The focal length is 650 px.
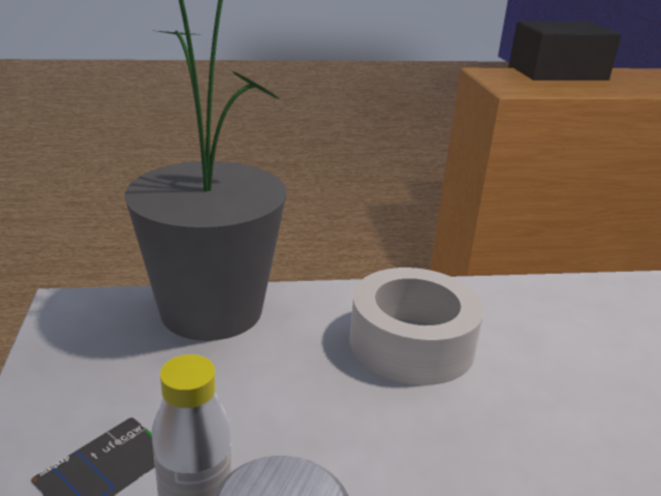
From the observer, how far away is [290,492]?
0.30m

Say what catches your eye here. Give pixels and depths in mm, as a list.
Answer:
- bottle [190,430]: 354 mm
- card [101,464]: 462 mm

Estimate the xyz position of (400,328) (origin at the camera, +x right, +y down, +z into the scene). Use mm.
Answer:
(58, 67, 551)

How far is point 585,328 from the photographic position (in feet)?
2.14

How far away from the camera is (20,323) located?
73.20 inches

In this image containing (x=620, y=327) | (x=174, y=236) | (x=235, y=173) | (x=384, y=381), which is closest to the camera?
(x=174, y=236)

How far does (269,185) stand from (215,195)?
0.05 metres

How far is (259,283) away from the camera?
59.1cm

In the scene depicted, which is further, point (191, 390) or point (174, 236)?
point (174, 236)

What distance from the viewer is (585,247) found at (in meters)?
1.80

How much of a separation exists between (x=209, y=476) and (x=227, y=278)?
21.6 centimetres

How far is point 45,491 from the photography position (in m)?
0.44

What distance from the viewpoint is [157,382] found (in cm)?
54.3

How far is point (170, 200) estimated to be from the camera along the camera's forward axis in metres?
0.56

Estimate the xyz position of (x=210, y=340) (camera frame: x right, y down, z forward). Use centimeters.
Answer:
(-11.1, 8.5, 59.7)

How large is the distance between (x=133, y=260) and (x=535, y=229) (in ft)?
4.25

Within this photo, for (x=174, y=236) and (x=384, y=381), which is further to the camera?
(x=384, y=381)

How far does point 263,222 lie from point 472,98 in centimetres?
130.5
